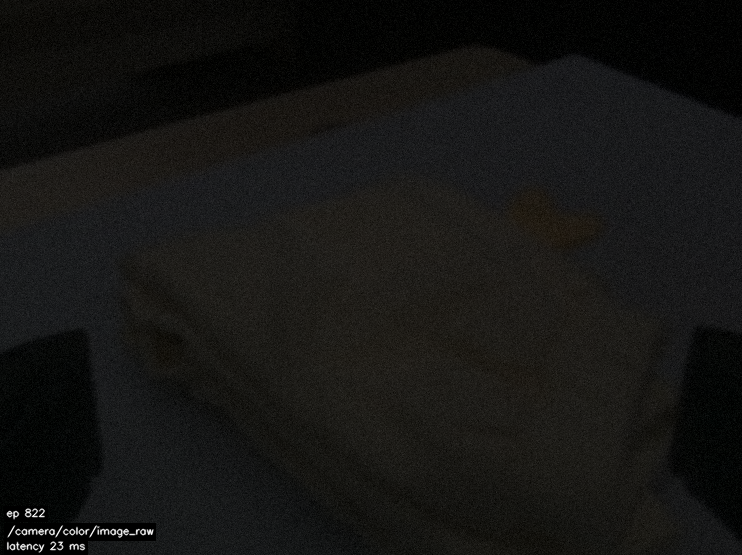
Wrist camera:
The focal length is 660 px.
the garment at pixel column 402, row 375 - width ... 0.202 meters
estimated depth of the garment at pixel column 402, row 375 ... 0.217 meters
